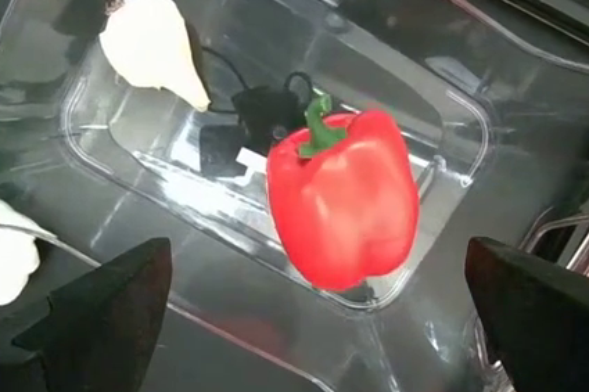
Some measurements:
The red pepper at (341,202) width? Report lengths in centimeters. 6.9 cm
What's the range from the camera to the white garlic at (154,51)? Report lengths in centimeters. 22.8 cm
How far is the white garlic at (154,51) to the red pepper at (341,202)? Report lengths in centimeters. 12.2 cm
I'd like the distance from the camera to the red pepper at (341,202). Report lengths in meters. 0.199 m
